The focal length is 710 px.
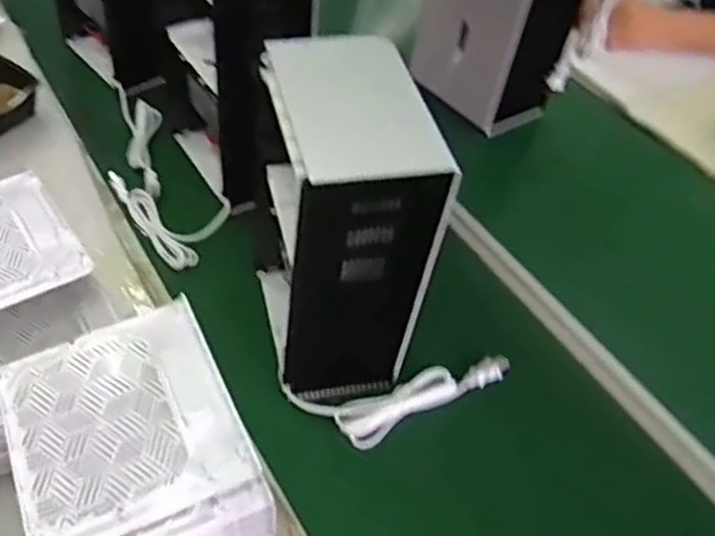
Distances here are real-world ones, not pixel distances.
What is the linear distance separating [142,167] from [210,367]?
0.534 metres

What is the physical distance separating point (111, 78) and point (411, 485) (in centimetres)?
84.1

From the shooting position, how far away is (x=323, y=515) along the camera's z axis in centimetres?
99.8

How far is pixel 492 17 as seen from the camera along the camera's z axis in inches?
43.81

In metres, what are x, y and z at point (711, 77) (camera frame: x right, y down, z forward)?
(0.597, -0.324, 1.282)

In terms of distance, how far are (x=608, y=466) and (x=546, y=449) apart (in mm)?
77

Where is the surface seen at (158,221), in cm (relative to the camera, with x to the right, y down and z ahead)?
(-28.5, -6.7, 99.0)

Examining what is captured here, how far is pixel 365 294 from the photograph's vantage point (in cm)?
71.8

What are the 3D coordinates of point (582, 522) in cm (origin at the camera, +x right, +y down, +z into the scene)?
(27.5, 31.5, 90.7)

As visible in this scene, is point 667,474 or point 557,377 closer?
point 667,474

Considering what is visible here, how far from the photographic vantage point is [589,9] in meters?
1.110

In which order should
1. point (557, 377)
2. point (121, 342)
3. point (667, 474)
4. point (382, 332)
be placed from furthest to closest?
1. point (557, 377)
2. point (667, 474)
3. point (382, 332)
4. point (121, 342)

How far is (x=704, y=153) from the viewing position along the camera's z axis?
1.230 meters

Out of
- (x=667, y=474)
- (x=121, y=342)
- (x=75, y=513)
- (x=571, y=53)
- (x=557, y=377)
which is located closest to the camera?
(x=75, y=513)

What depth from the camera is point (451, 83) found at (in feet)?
3.975

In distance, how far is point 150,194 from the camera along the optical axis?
1.025 m

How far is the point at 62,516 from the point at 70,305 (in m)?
0.321

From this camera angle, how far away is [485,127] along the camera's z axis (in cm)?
120.3

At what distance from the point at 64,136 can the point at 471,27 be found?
0.666 m

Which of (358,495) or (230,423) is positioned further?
(358,495)

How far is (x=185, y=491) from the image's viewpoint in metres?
0.560

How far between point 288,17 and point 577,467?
67.4 cm

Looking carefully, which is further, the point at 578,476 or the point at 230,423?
the point at 578,476
